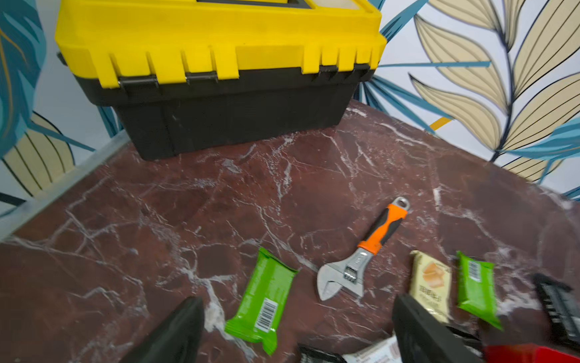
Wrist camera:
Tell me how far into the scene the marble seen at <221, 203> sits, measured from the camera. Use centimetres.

30.2

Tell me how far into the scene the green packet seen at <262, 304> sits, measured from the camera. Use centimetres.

23.6

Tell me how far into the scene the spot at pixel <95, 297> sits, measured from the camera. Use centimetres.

22.6

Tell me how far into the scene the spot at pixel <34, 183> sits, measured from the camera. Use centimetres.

30.6

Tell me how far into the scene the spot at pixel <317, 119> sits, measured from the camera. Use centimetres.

38.8

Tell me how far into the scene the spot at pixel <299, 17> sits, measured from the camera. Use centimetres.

24.1

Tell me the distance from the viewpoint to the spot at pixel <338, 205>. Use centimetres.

33.3

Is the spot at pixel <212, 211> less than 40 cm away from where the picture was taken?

yes

